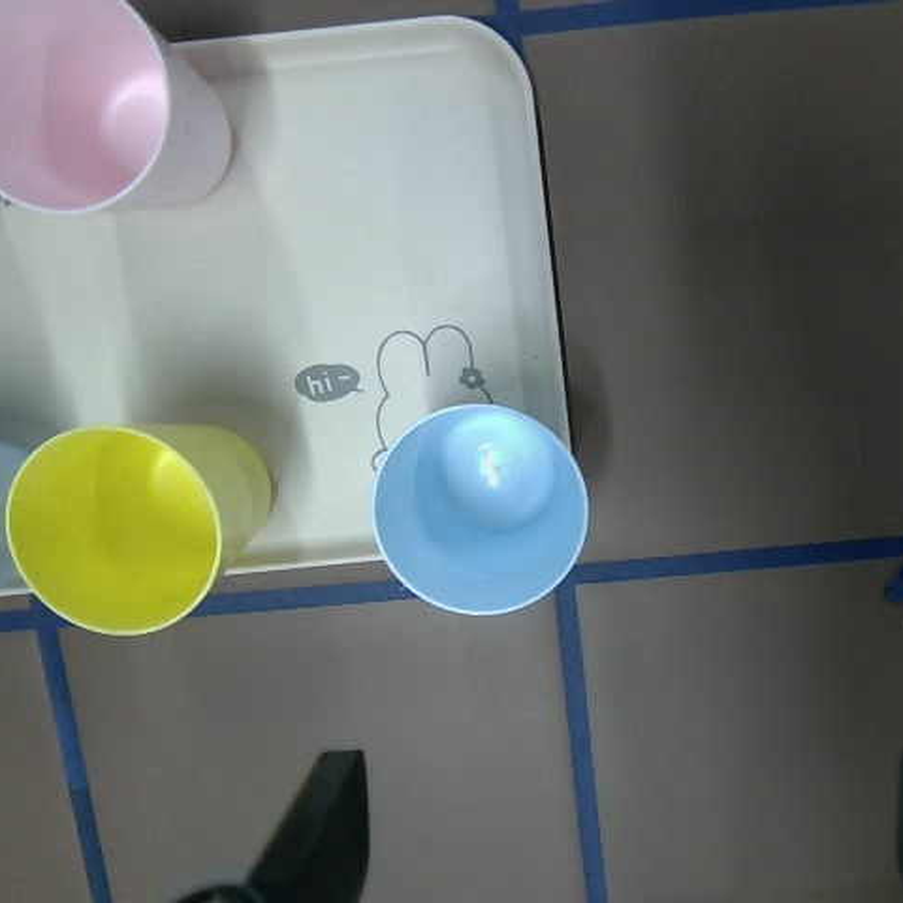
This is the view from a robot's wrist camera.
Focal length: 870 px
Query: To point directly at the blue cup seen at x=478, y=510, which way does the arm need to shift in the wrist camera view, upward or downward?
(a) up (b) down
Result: (a) up
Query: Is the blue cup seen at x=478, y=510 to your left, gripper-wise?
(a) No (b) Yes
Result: (b) Yes
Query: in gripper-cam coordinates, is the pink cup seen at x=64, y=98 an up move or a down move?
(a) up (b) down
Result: (a) up
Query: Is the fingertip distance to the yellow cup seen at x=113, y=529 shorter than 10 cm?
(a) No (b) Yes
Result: (a) No
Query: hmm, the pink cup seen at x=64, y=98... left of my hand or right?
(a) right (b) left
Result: (b) left
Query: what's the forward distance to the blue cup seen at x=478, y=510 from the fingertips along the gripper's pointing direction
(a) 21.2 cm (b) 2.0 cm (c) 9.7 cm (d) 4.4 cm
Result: (a) 21.2 cm
